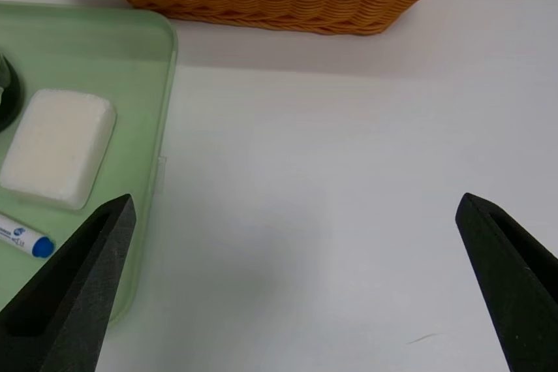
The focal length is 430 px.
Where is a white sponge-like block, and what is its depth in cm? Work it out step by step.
Pixel: (64, 130)
Opposite edges: (38, 199), (78, 92)
Apparent span = √((78 − 38)² + (199 − 92)²) = 114 px
Real span ≈ 8.5 cm
Depth = focal length × real span ÷ apparent span = 430 × 8.5 ÷ 114 = 32.1 cm
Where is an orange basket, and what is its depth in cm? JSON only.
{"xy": [316, 10], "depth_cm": 32.7}
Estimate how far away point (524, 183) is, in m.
0.32
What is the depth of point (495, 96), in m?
0.34
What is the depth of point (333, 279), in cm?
29.9
